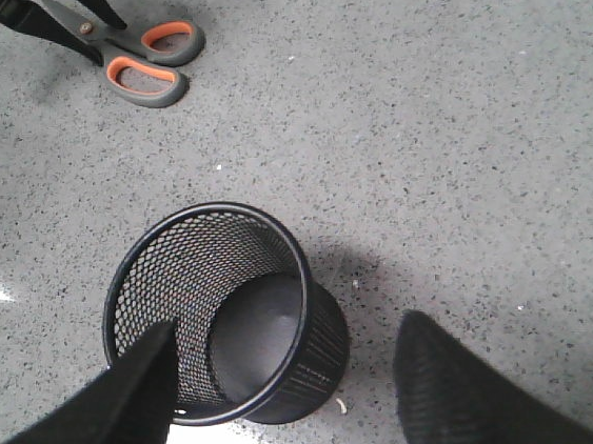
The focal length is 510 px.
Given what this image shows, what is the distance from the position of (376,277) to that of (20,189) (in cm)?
27.5

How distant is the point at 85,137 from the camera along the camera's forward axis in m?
0.390

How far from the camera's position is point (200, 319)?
0.942 ft

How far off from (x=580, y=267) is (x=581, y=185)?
46 millimetres

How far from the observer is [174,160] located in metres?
0.359

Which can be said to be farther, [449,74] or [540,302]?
[449,74]

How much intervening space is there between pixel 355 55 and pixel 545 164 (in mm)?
143

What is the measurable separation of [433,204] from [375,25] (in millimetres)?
144

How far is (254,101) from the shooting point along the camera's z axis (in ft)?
1.186

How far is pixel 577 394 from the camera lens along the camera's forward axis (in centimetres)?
24.3

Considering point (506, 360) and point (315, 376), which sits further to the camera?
point (506, 360)

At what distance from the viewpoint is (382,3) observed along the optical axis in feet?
1.201

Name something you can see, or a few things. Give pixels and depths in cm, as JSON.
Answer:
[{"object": "bucket", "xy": [321, 362], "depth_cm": 23.2}, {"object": "scissors", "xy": [142, 62], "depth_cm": 39.0}]

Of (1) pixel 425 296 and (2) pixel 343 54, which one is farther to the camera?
(2) pixel 343 54

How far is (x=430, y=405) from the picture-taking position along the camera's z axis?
0.310 ft

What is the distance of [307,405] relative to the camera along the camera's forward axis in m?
0.252

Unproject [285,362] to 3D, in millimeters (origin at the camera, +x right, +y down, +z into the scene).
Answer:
(-4, 51, 187)

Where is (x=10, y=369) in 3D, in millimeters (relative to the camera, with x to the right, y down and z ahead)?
(-181, 93, 327)
